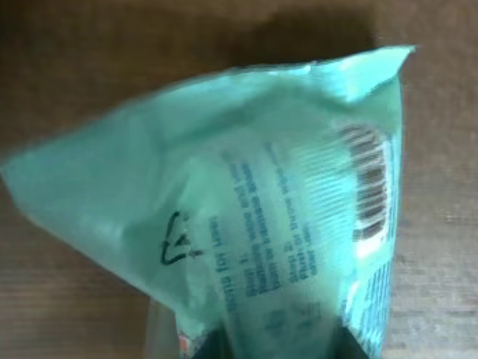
Euclidean distance to the green packet from fingertips (centimetres) = 3.9
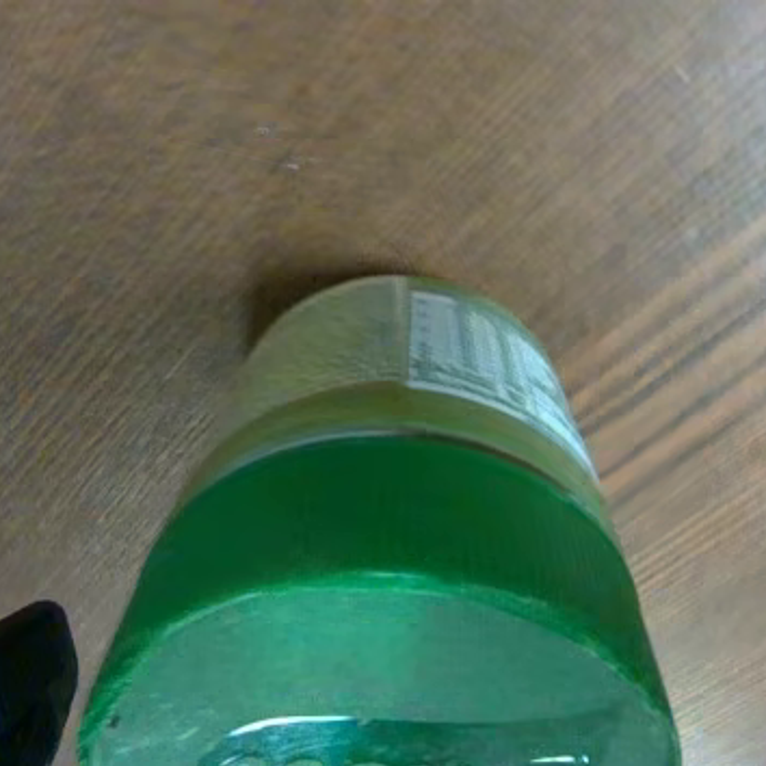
Euclidean distance to the green lid @ <379, 630> from fingertips (centimetres) = 2.9
